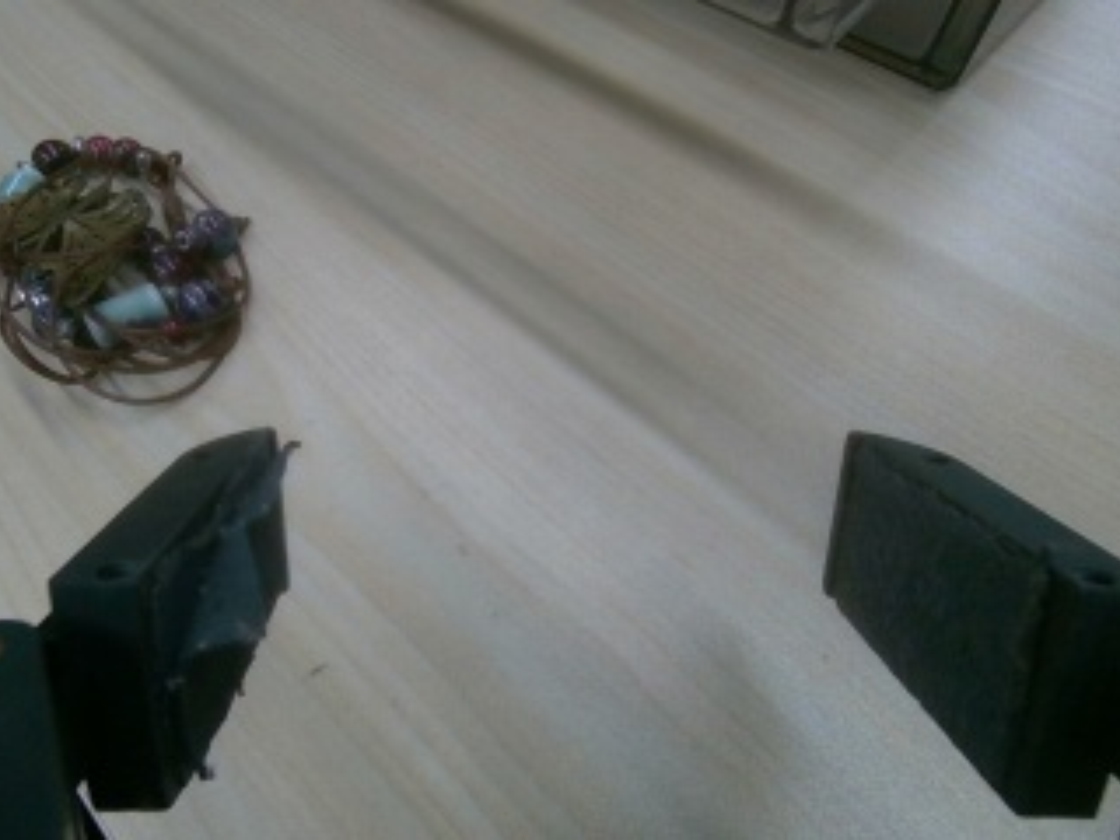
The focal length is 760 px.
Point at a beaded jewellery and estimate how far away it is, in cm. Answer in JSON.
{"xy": [117, 295], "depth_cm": 15.5}
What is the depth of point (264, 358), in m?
0.158
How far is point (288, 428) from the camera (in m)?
0.150
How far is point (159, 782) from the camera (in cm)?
6.4
